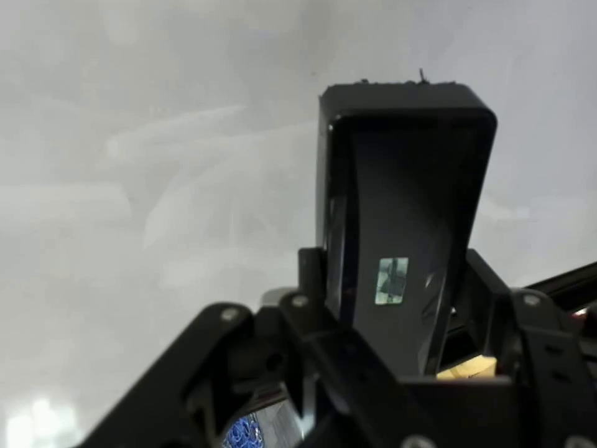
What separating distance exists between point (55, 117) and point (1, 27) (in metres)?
0.036

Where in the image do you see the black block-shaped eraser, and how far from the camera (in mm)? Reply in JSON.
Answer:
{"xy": [410, 181], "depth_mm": 131}

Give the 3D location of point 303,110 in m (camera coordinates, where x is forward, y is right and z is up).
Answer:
(0.244, 0.003, 0.061)

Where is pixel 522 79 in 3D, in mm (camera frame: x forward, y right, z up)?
(323, 159, 103)

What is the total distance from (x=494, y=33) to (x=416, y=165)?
0.707ft

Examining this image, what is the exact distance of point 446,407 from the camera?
0.088 meters

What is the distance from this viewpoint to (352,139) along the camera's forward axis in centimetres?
12.2

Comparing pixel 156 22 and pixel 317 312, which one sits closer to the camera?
pixel 317 312

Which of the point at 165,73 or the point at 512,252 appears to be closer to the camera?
the point at 165,73

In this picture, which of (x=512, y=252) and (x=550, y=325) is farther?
(x=512, y=252)

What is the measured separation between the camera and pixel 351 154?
124 mm

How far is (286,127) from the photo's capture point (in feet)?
0.798

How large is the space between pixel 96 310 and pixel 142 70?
0.395ft

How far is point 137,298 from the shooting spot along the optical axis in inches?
9.48

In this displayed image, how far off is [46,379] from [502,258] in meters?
0.363

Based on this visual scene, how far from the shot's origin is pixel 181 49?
0.204m

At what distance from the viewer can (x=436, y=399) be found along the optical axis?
0.296 ft

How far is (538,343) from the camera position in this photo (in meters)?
0.098
